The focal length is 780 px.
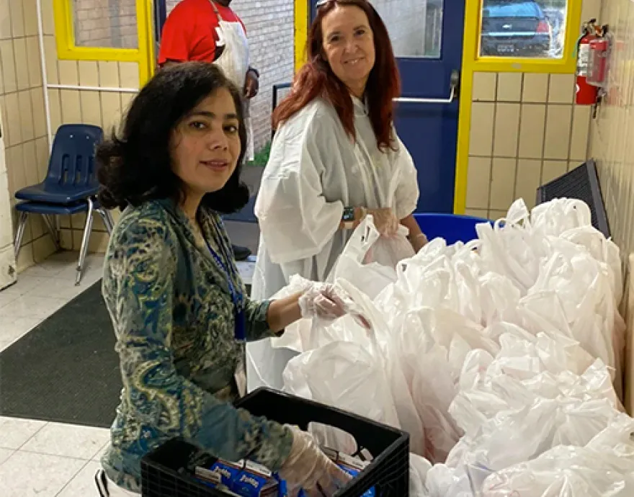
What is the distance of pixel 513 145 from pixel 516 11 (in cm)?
68

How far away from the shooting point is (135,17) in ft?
14.8

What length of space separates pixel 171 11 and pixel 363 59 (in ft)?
7.47

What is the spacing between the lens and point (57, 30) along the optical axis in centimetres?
459

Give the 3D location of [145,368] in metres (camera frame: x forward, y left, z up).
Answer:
(1.13, 0.25, -0.17)

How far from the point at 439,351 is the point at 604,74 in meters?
1.51

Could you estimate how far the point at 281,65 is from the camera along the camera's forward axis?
755cm

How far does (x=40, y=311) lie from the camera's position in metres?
4.05

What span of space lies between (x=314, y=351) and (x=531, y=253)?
0.58m

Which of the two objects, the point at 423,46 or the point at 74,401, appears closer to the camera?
the point at 74,401

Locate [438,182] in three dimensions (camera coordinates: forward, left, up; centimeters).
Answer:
(429, -67, 36)

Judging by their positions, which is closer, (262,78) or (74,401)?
(74,401)

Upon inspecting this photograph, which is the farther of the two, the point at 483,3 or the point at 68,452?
the point at 483,3

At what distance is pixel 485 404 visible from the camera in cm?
103

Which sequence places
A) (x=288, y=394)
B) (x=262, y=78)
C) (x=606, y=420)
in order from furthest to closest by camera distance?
(x=262, y=78)
(x=288, y=394)
(x=606, y=420)

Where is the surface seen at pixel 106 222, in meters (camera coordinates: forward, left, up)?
(4.64, 1.25, 0.16)

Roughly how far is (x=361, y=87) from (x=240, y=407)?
1.41m

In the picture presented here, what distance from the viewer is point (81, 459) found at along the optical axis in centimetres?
275

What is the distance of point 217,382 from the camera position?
1346 mm

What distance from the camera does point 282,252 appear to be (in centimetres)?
228

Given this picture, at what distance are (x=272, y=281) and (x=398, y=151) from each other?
1.84ft

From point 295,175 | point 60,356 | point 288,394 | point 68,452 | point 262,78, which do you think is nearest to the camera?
point 288,394

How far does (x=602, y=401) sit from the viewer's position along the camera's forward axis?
0.97 metres
